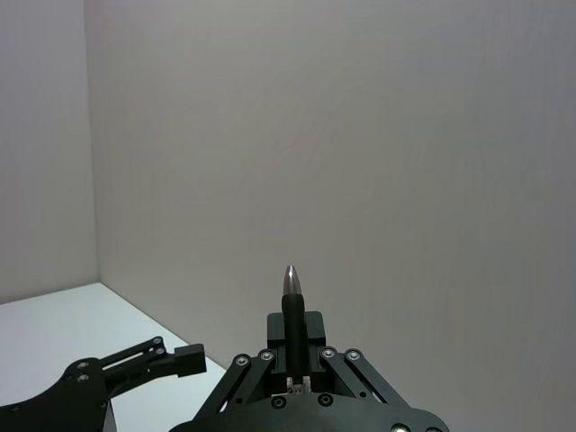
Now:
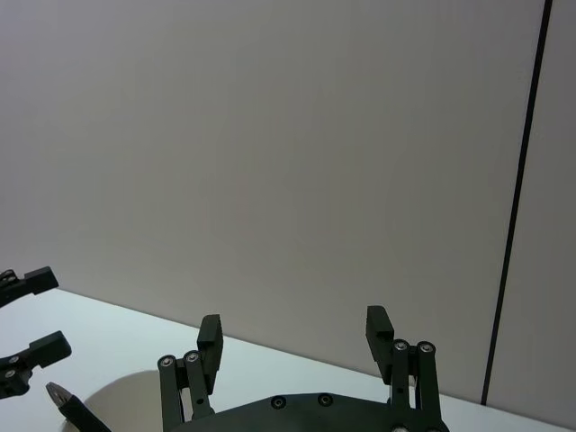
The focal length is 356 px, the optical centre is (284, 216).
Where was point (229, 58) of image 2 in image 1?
[450, 120]
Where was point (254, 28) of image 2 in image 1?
[501, 85]
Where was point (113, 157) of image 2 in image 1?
[265, 211]
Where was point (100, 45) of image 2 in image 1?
[281, 95]
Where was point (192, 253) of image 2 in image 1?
[333, 342]
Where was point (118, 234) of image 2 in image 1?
[246, 295]
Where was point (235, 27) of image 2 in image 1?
[470, 82]
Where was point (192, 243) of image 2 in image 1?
[336, 330]
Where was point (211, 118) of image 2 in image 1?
[404, 188]
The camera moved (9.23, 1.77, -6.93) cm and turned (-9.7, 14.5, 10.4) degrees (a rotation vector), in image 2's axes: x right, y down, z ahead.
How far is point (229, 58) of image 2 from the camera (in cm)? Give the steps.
In image 1: (450, 120)
Lens distortion: small
Without the rotation = (450, 120) rotated by (9.7, -14.5, -10.4) degrees = (333, 41)
Parallax in x = 333 - 229 = 104 px
Pixels from centre = 333 - 284 = 49 px
Depth = (focal length * move right - pixels from centre * move ahead) / parallax = (356 * 9.23 - 49 * (-6.93)) / 104 = (3285.88 - (-339.57)) / 104 = 3625.45 / 104 = 34.9 cm
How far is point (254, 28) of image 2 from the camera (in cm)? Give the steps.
In image 1: (501, 85)
Lens distortion: small
Without the rotation = (501, 85) rotated by (9.7, -14.5, -10.4) degrees = (374, 1)
Parallax in x = 374 - 254 = 120 px
Pixels from centre = 374 - 284 = 90 px
Depth = (focal length * move right - pixels from centre * move ahead) / parallax = (356 * 9.23 - 90 * (-6.93)) / 120 = (3285.88 - (-623.7)) / 120 = 3909.58 / 120 = 32.6 cm
